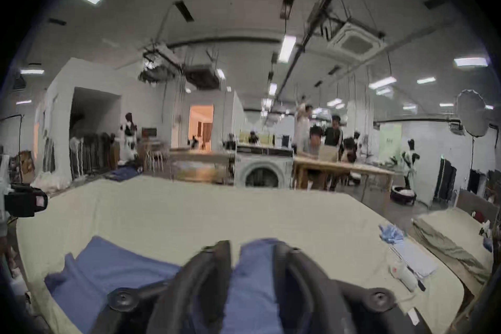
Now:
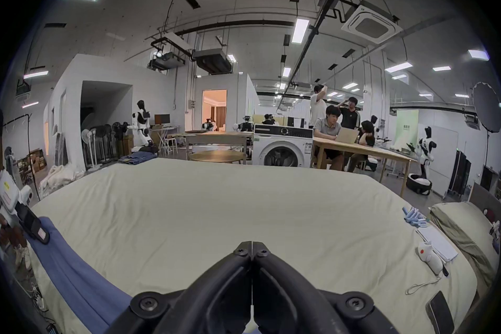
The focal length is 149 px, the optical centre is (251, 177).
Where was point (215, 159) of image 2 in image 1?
[198, 177]
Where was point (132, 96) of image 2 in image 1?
[121, 108]
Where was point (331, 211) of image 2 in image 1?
[302, 234]
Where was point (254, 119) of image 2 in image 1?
[239, 136]
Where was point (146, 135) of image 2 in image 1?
[132, 148]
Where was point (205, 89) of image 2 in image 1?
[193, 104]
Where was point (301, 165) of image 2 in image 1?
[282, 186]
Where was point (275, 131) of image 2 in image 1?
[256, 152]
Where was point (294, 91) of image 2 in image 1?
[280, 108]
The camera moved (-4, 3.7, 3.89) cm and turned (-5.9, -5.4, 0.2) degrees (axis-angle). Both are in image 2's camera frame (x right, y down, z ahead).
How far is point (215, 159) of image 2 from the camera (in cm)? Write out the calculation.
Same point in image 1: (198, 177)
Lens distortion: small
Without the rotation = (198, 177) rotated by (5.9, 5.4, -0.2) degrees = (213, 162)
Disparity in y = 162 - 159 = 3 px, too small to triangulate
Depth by eye ≈ 172.4 cm
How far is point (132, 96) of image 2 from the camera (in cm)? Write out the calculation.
Same point in image 1: (121, 108)
Lens distortion: too large to triangulate
Depth by eye ≈ 332.6 cm
